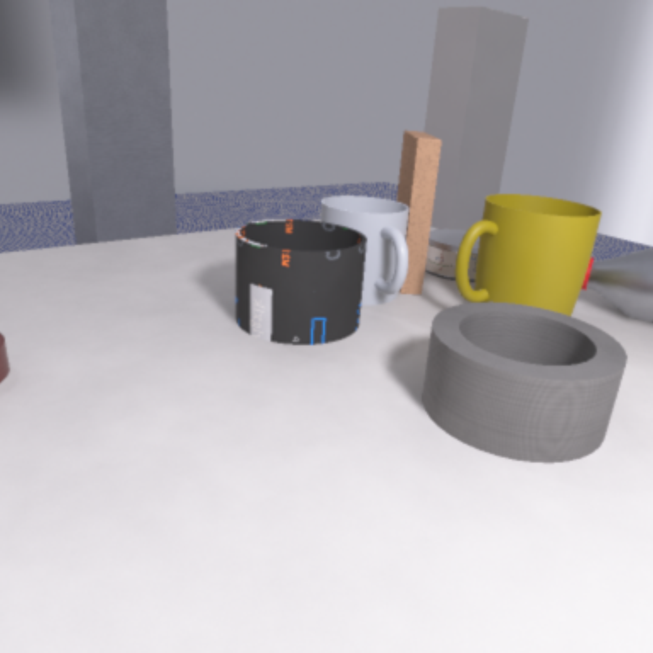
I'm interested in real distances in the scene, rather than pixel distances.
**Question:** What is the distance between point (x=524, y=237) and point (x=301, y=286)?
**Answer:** 17.0 centimeters

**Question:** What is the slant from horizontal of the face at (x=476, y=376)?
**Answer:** 90°

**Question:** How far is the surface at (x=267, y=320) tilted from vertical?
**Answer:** 1°

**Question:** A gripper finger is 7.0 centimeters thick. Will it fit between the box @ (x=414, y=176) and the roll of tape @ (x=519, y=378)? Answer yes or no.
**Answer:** yes

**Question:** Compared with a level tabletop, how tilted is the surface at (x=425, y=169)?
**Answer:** 90°

